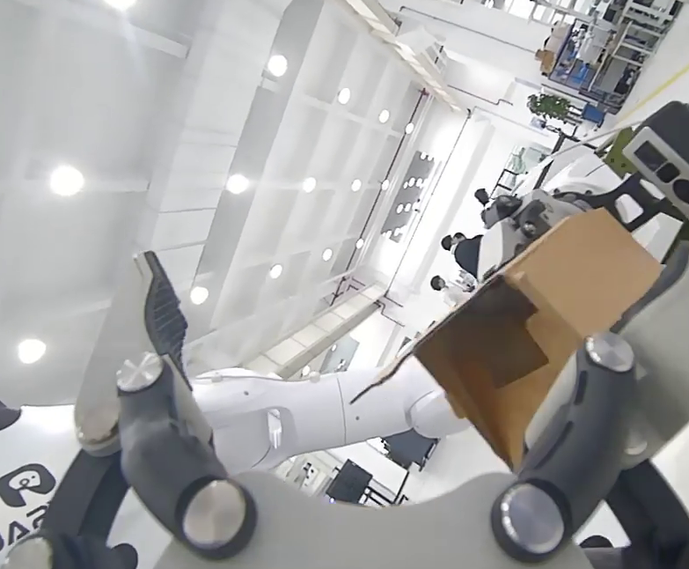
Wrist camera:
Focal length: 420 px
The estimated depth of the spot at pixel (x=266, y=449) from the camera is 0.5 m.
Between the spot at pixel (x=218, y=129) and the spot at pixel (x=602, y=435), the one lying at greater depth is the spot at pixel (x=218, y=129).
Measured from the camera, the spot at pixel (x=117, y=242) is 4.7 m away.
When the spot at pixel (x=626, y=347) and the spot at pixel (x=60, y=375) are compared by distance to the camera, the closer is the spot at pixel (x=626, y=347).
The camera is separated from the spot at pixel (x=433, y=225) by 6.8 m.
